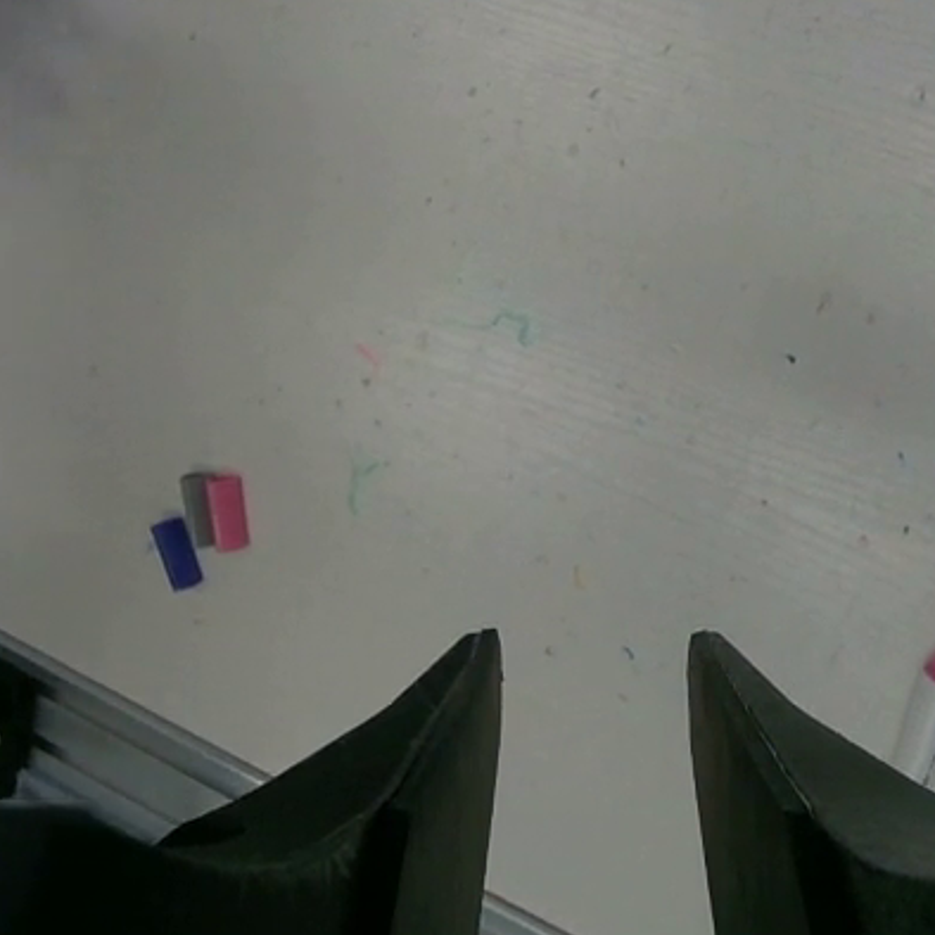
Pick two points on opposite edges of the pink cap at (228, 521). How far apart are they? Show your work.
Real size ≈ 3.1 cm
Edge pixels: (222, 474), (233, 549)
Apparent size = √((233 − 222)² + (549 − 474)²) = 76 px
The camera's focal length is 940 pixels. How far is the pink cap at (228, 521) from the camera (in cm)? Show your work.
Distance = focal length × real size ÷ apparent size = 940 × 3.1 ÷ 76 = 38.3 cm
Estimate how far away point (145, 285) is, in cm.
38.1
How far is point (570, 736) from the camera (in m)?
0.36
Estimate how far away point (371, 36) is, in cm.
32.8
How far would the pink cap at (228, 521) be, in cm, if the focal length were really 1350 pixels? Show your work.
Distance = focal length × real size ÷ apparent size = 1350 × 3.1 ÷ 76 = 55.1 cm
